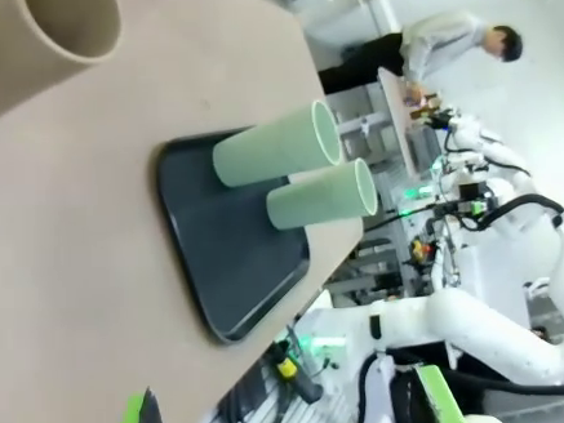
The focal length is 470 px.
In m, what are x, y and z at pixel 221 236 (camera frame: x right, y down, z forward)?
(-0.079, 0.033, 0.612)

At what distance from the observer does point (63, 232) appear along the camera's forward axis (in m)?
0.389

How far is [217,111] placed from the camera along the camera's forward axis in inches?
26.66

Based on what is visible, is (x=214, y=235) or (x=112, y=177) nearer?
(x=112, y=177)

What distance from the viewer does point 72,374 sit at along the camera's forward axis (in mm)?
358

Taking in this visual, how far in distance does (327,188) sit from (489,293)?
2.041 m

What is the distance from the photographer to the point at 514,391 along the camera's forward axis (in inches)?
32.53

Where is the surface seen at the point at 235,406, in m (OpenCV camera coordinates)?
(-0.077, 0.335, 0.756)

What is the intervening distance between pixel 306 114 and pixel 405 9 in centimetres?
384.5

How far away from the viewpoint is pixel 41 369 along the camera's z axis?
1.091 feet

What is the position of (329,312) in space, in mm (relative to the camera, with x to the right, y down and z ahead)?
(117, 245, 1119)

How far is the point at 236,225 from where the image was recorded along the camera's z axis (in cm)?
65.5

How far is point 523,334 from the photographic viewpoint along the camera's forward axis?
0.885m

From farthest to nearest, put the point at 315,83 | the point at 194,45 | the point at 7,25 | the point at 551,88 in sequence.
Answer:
the point at 551,88, the point at 315,83, the point at 194,45, the point at 7,25

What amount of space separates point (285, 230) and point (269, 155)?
0.219m

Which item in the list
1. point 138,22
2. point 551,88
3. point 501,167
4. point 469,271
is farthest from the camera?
point 551,88

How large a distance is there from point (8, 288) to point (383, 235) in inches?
93.23

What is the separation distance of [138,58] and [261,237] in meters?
0.317

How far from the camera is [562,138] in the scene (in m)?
4.234

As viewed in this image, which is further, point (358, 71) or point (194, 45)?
point (358, 71)

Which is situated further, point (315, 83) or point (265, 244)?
point (315, 83)

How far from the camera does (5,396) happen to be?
0.295 meters

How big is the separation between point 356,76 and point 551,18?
298.0 centimetres
